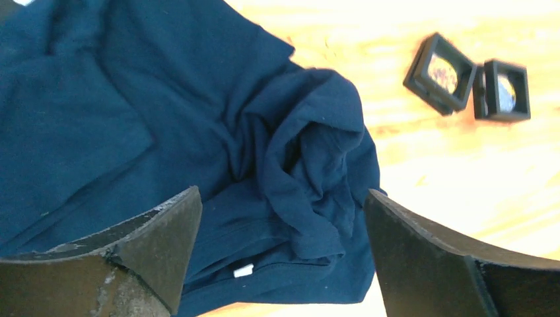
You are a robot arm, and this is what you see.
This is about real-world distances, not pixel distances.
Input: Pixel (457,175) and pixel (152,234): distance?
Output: 13.8 inches
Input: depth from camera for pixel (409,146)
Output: 12.6 inches
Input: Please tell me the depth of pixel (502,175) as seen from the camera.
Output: 14.1 inches
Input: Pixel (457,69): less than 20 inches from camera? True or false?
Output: true
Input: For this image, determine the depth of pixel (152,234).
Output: 3.7 inches
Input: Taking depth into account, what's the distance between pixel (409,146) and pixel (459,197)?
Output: 3.6 inches
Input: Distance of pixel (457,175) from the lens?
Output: 13.3 inches
